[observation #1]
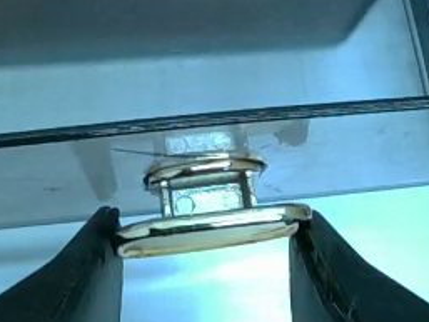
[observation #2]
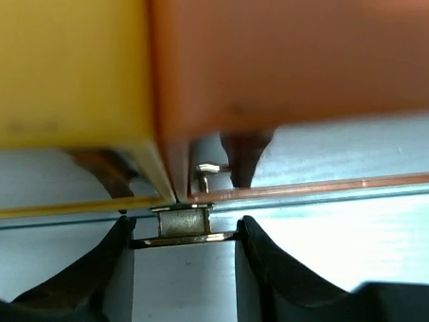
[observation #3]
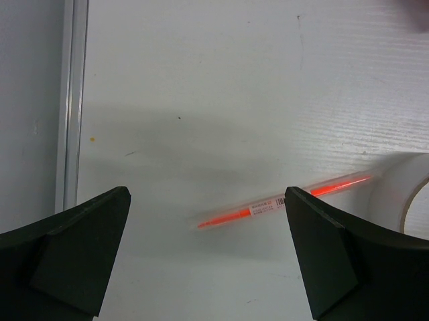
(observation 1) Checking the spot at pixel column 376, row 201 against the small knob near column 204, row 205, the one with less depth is the small knob near column 204, row 205.
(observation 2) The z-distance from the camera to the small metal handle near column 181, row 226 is 15.8 centimeters.
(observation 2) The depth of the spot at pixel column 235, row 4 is 7.1 centimeters.
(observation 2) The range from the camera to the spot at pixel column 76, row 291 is 7.6 centimeters.
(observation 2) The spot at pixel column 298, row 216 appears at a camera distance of 18.3 centimeters.
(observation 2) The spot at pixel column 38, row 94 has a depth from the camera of 6.5 centimeters.
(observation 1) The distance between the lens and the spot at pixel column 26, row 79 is 26.8 centimeters.
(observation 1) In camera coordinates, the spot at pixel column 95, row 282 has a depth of 10.4 centimeters.
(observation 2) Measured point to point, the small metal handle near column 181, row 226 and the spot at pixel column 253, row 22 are 10.5 centimeters apart.
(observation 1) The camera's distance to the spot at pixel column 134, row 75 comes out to 27.4 centimeters.
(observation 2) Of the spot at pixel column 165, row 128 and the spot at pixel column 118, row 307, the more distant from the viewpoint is the spot at pixel column 118, row 307.
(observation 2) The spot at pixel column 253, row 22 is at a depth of 7.0 centimeters.
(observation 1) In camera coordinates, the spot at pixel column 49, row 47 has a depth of 25.5 centimeters.
